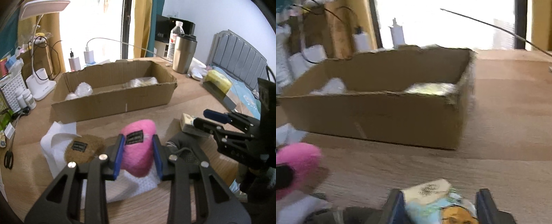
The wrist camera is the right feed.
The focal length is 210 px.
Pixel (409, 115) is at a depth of 19.9 cm.
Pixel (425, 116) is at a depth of 19.2 cm.
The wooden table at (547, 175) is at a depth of 16.1 cm.
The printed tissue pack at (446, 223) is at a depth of 11.4 cm.
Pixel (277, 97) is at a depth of 26.3 cm.
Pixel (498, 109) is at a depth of 25.8 cm.
